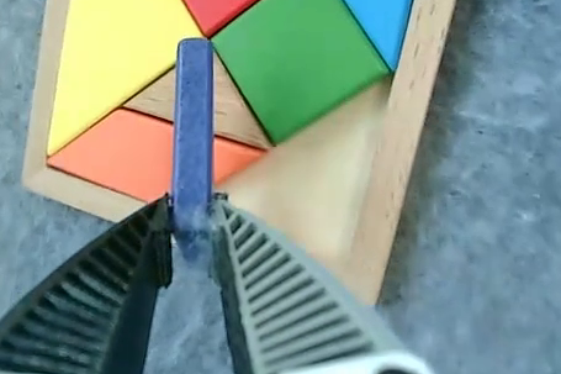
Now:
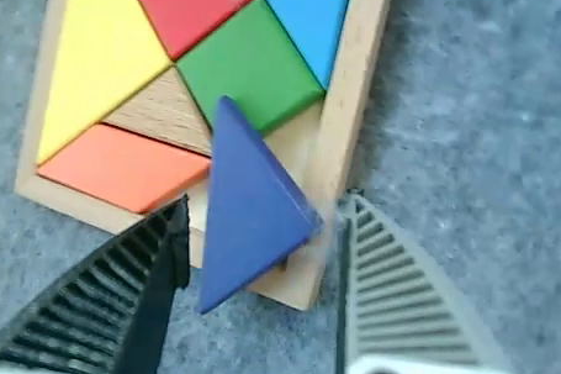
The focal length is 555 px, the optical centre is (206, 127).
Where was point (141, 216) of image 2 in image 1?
hidden
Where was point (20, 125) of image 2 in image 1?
[22, 109]
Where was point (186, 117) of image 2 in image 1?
[224, 102]
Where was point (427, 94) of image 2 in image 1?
[508, 71]
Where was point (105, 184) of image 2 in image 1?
[131, 177]
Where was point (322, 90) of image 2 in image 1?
[388, 69]
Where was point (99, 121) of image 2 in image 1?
[120, 106]
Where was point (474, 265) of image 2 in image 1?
[559, 261]
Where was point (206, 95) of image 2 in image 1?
[248, 76]
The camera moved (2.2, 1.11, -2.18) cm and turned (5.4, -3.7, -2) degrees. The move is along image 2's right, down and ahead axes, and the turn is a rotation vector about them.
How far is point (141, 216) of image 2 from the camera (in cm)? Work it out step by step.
Match in image 1: hidden, so can't triangulate
Depth by eye ≈ 18.6 cm
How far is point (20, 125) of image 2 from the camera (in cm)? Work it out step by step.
Match in image 1: (22, 109)
Lens distortion: small
With the camera's turn undone = (22, 109) rotated by (-5.4, 3.7, 2) degrees = (61, 156)
Shift in x = 61 − 20 = 41 px
Pixels from centre = 61 − 206 = -145 px
Depth = (focal length × move right − pixels from centre × move ahead) / shift = (555 × 2.2 − (-145) × (-2.18)) / 41 = (1221 − 316.1) / 41 = 904.9 / 41 = 22.1 cm
